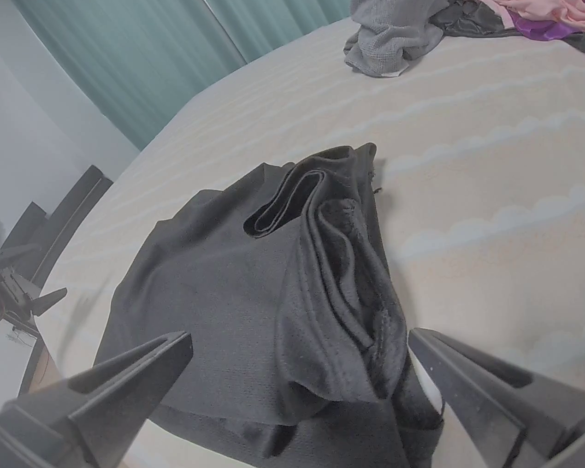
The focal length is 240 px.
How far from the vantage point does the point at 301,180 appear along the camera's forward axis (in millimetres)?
153

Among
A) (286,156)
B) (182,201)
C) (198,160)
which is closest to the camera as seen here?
(286,156)

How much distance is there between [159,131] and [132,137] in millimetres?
398

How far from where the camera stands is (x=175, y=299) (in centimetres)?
16.2

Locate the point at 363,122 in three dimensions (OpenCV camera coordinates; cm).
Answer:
(7.6, -11.8, 23.2)

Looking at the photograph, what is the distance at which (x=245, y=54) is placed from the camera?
1334 mm

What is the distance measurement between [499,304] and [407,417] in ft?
0.22

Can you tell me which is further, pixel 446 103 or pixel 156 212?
pixel 156 212

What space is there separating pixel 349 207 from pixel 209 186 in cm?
24.3

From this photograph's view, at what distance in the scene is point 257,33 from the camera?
3.966ft

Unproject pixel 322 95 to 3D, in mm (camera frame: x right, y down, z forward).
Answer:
(45, -207, 324)

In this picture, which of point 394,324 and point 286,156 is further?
point 286,156

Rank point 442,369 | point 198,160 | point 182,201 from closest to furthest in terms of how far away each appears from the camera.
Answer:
point 442,369 < point 182,201 < point 198,160

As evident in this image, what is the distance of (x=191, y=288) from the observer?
160 millimetres

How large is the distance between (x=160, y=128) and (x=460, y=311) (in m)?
2.51

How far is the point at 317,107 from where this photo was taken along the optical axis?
0.30 m

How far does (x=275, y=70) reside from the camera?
2.006 ft

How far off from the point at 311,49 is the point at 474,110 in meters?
0.64

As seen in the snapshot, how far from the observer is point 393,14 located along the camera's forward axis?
234 millimetres

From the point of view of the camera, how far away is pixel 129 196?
547 mm

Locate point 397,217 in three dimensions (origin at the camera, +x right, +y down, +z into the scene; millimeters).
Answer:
(71, -10, 152)

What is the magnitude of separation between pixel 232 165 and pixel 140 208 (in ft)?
0.83
